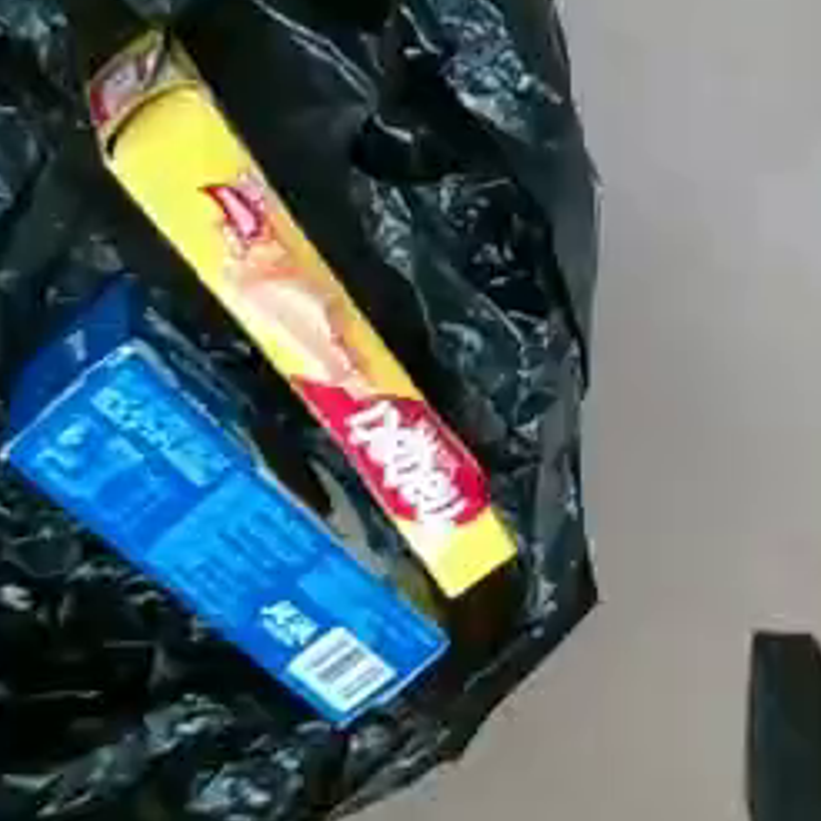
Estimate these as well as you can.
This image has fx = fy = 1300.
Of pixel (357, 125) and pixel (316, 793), pixel (357, 125) is higher.
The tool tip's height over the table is 31.8 centimeters.
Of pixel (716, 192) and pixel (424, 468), pixel (716, 192) is lower.
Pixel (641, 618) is 0.0 centimeters above the table.
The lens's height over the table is 44.1 centimeters.
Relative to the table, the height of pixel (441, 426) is 9.3 centimeters.
